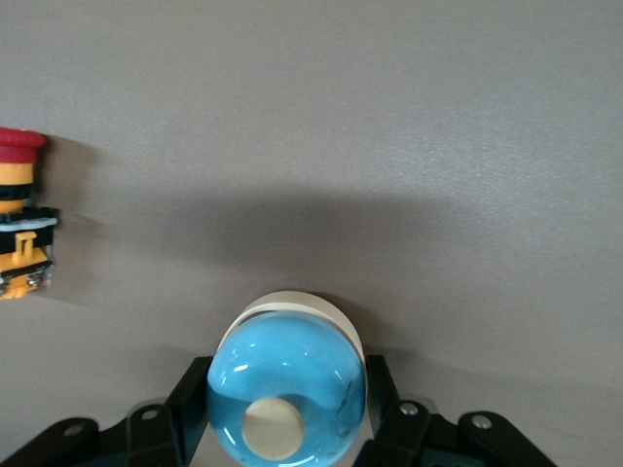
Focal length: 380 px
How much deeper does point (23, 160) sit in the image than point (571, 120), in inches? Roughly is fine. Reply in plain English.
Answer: Point (23, 160) sits 1 inch further back.
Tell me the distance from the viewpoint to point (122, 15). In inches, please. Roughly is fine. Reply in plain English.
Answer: The camera is 6 inches from point (122, 15).
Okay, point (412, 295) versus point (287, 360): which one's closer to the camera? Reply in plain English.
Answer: That would be point (287, 360).
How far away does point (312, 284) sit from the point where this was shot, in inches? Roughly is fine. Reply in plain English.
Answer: The depth is 6 inches.
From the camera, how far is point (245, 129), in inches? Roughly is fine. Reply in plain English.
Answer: Its depth is about 6 inches.
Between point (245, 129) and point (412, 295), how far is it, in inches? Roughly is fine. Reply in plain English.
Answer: Around 4 inches.
